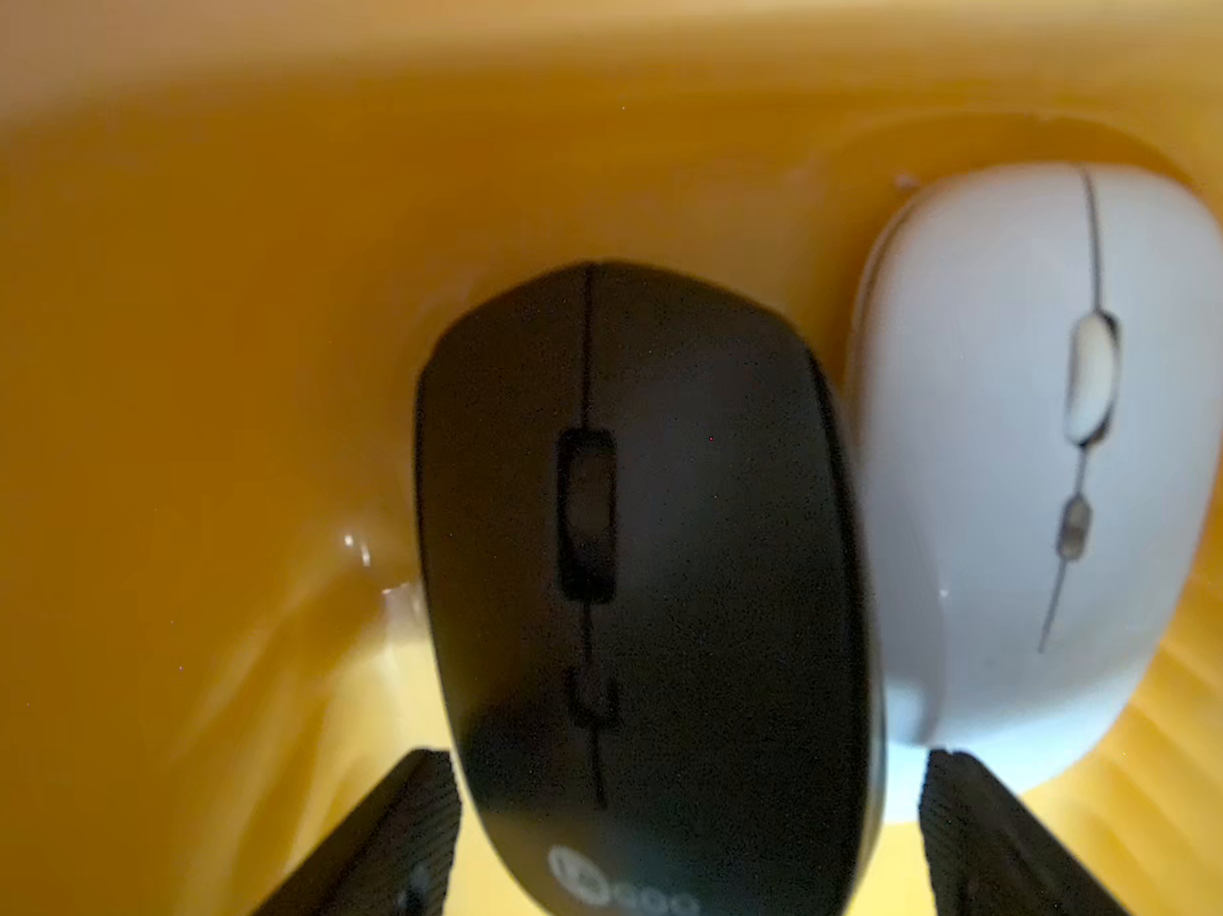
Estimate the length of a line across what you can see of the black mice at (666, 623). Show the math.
Real span ≈ 5.1 cm
Endpoints: (437, 659), (866, 592)
Apparent span = sqrt((866 - 437)^2 + (659 - 592)^2) = 434 px
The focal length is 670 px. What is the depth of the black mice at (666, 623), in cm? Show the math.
Distance from the camera = focal length * real span / apparent span = 670 * 5.1 / 434 = 7.9 cm
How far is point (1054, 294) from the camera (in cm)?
8.1
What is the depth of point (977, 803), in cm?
8.1
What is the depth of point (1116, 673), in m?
0.102
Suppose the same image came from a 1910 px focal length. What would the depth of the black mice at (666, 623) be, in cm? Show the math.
Distance from the camera = focal length * real span / apparent span = 1910 * 5.1 / 434 = 22.4 cm
